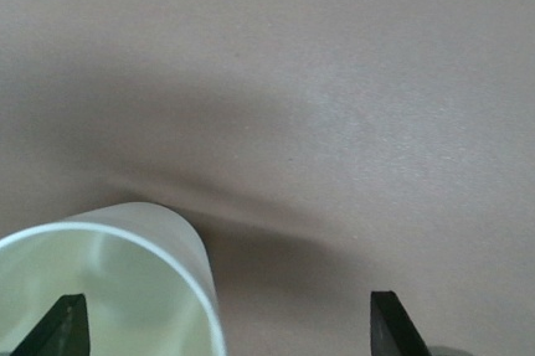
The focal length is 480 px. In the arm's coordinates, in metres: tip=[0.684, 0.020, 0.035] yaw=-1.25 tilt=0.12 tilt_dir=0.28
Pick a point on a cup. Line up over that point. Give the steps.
Cup: at (135, 258)
Going straight down, the gripper lands at: (229, 299)
Error right in the picture ≈ -0.040 m
Error up in the picture ≈ 0.005 m
Picture right, in the arm's axes = (cos(yaw), sin(yaw)) = (cos(-1.25), sin(-1.25)) = (0.315, -0.949)
Picture up, in the arm's axes = (-sin(yaw), cos(yaw)) = (0.949, 0.315)
Move = error right * picture right + error up * picture up = -0.040 * (0.315, -0.949) + 0.005 * (0.949, 0.315) = (-0.008, 0.040) m
New position = tip + move = (0.684, 0.020) + (-0.008, 0.040) = (0.676, 0.060) m
Length of the move = sqrt((-0.008)^2 + 0.040^2) = 0.041 m
Lined up already (within 0.02 m)? 0.041 >= 0.02, so no
